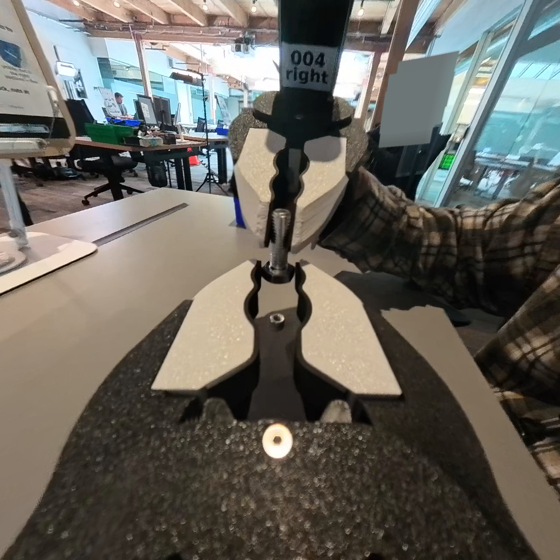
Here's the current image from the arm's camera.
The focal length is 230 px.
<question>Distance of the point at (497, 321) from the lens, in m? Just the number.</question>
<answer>0.367</answer>
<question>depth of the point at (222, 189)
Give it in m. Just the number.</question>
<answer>3.607</answer>
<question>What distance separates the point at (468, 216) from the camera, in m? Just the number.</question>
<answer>0.335</answer>
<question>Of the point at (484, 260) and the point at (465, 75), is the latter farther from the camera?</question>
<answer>Yep.</answer>
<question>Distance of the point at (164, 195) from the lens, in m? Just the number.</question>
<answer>0.727</answer>
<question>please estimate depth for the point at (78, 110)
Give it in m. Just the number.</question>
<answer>2.644</answer>
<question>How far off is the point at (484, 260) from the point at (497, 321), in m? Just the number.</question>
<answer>0.123</answer>
